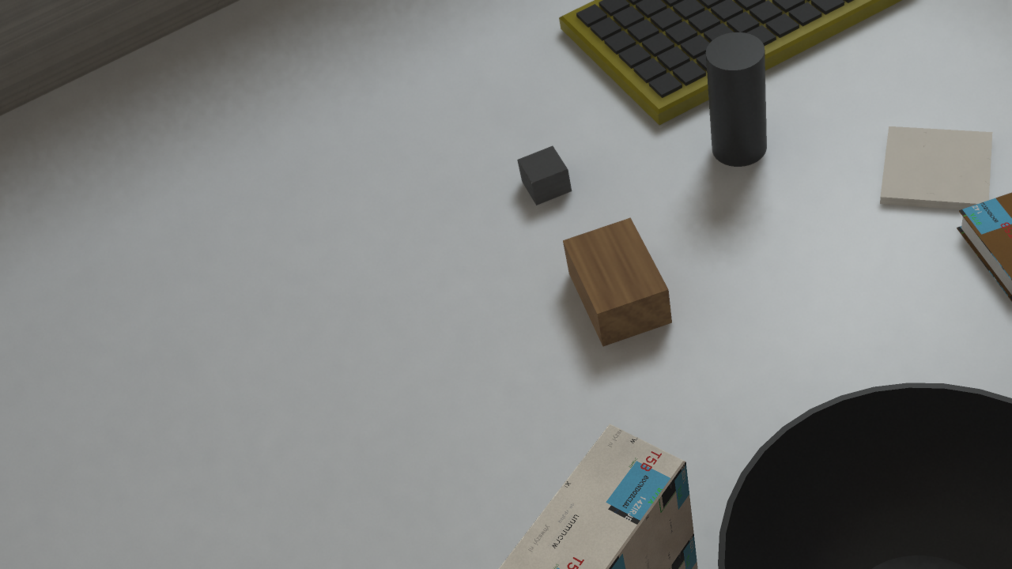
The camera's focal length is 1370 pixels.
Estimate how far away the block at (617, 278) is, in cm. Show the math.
Real span: about 6.8 cm
Opposite edges: (594, 230), (642, 332)
Apparent span = sqrt((642 - 594)^2 + (332 - 230)^2) = 113 px
Depth = focal length * real span / apparent span = 1370 * 6.8 / 113 = 82.4 cm
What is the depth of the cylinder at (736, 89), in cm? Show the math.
Real span: about 8.7 cm
Opposite edges: (735, 32), (738, 166)
Apparent span = sqrt((738 - 735)^2 + (166 - 32)^2) = 134 px
Depth = focal length * real span / apparent span = 1370 * 8.7 / 134 = 88.9 cm
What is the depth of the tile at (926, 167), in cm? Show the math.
Real span: about 6.2 cm
Opposite edges: (884, 165), (990, 171)
Apparent span = sqrt((990 - 884)^2 + (171 - 165)^2) = 106 px
Depth = focal length * real span / apparent span = 1370 * 6.2 / 106 = 80.1 cm
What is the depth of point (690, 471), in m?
0.73
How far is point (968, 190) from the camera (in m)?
0.82
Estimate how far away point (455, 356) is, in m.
0.81
